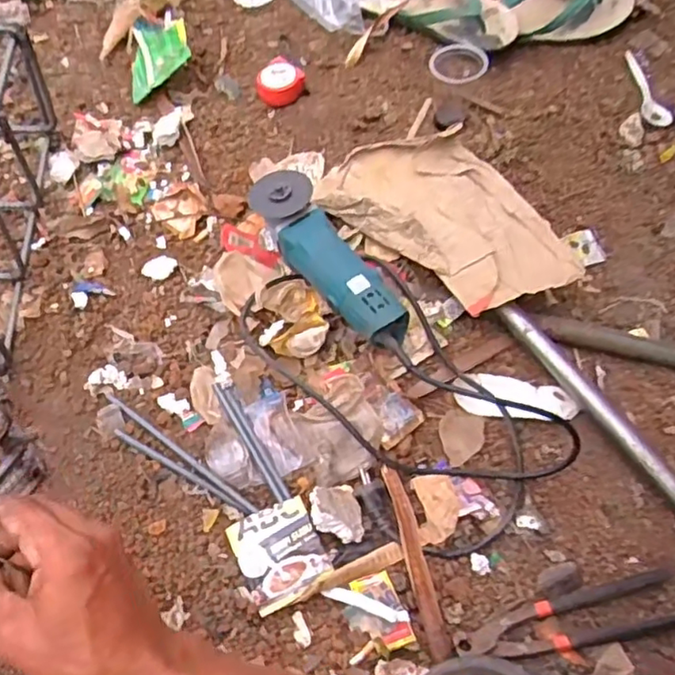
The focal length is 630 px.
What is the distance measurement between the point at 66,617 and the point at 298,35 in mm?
965

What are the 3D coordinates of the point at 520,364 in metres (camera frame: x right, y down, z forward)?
(0.201, 0.034, 0.733)

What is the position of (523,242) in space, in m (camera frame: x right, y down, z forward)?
(0.212, -0.106, 0.780)

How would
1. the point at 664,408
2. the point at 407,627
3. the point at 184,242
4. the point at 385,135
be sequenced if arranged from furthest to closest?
the point at 385,135 → the point at 184,242 → the point at 664,408 → the point at 407,627

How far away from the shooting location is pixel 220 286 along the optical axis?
74.8 cm

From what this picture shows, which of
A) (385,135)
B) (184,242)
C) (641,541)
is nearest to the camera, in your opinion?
(641,541)

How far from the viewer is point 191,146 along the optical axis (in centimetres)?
90.0

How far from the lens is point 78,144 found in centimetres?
86.7

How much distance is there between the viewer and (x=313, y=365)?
730 millimetres

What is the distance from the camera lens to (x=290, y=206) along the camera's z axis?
2.551ft

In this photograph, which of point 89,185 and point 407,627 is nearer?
point 407,627

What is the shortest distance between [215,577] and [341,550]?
12.8 cm

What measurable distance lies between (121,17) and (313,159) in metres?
0.405

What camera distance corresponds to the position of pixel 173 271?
78.4 cm

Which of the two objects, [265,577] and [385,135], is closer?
[265,577]

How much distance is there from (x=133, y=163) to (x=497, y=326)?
0.539 meters

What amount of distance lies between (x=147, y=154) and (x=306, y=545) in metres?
0.597

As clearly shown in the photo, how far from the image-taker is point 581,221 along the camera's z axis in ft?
2.806

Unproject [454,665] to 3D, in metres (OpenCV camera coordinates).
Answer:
(0.106, 0.299, 0.557)

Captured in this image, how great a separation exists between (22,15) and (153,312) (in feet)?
2.086

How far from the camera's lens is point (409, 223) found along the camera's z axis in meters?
0.785

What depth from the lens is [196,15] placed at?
3.405 feet

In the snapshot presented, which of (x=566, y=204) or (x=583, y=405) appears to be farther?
(x=566, y=204)
